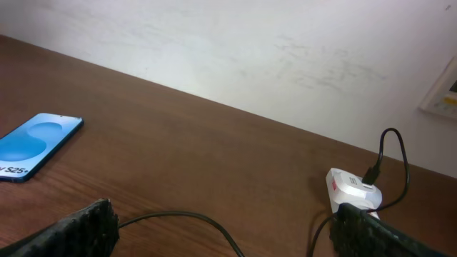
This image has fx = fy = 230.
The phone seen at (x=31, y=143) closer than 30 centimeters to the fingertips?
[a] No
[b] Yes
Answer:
a
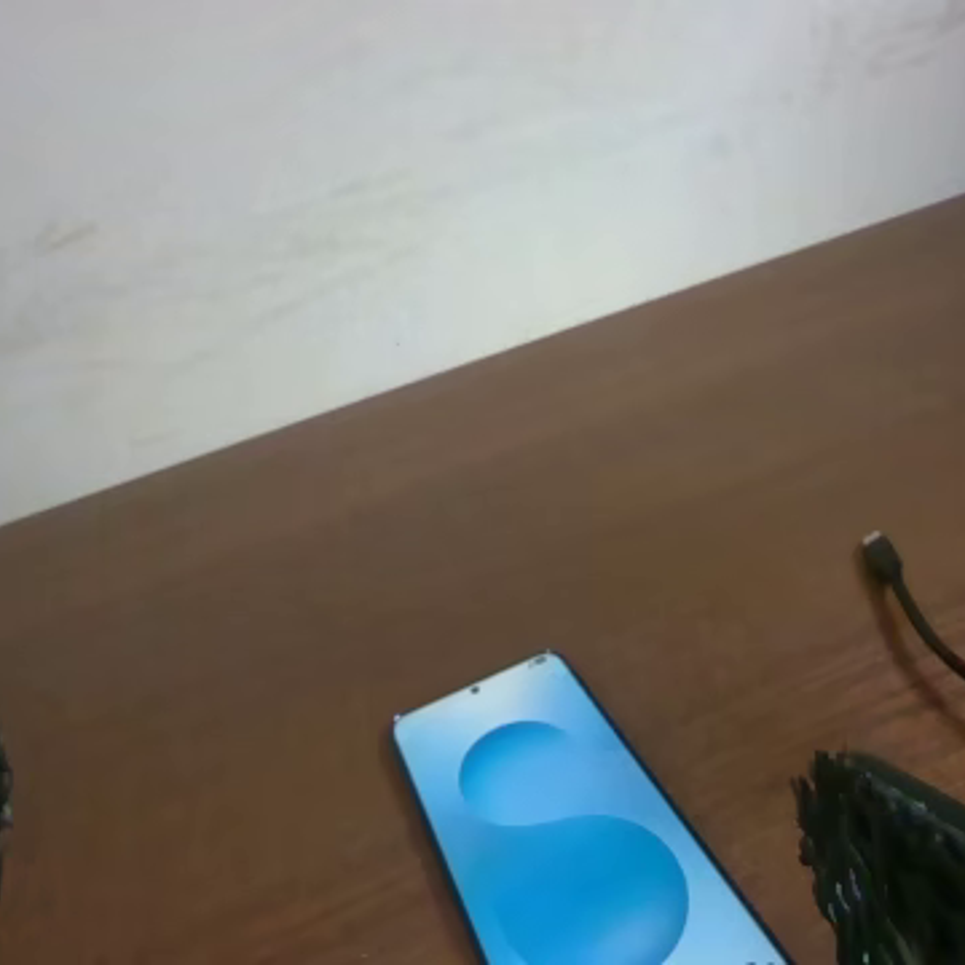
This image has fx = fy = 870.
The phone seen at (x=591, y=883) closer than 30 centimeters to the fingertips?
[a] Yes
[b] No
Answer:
a
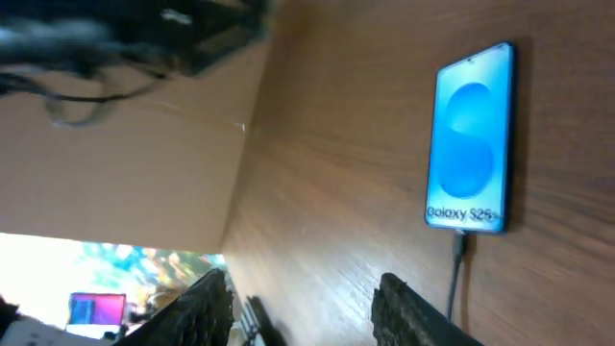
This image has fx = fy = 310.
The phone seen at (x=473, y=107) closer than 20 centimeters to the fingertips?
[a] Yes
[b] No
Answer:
b
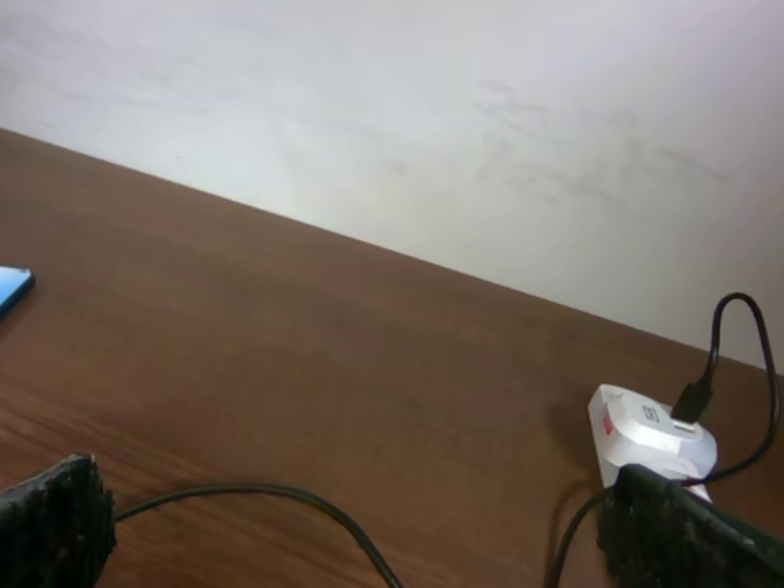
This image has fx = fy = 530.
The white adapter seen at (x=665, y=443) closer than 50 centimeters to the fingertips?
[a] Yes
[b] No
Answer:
a
